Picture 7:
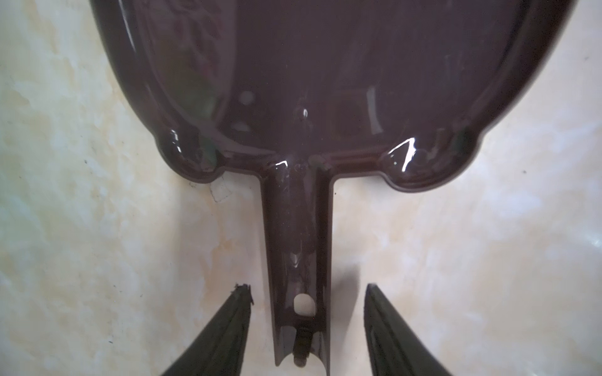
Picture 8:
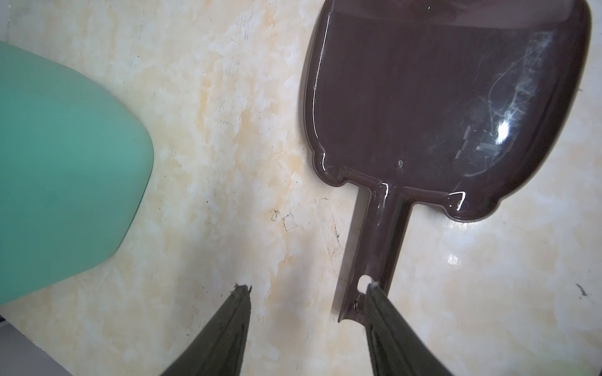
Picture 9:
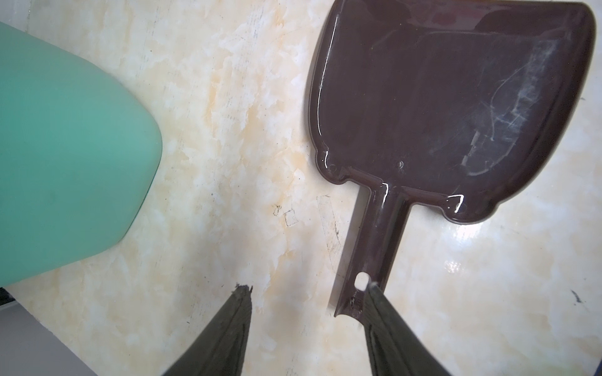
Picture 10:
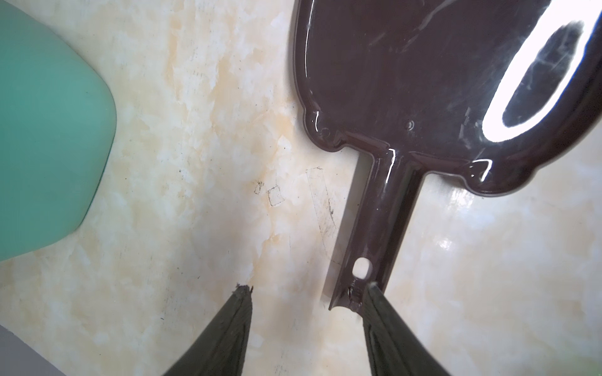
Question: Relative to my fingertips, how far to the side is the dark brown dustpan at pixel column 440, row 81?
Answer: Right: 8.3 centimetres

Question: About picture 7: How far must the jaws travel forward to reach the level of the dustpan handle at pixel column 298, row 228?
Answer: 2.0 centimetres

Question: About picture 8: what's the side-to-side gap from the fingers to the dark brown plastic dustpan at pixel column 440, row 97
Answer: Right: 10.2 centimetres

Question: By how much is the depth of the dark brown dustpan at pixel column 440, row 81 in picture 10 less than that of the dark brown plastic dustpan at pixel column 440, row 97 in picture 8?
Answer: 2.8 centimetres

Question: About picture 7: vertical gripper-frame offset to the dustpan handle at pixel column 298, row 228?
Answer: Up: 2.3 centimetres

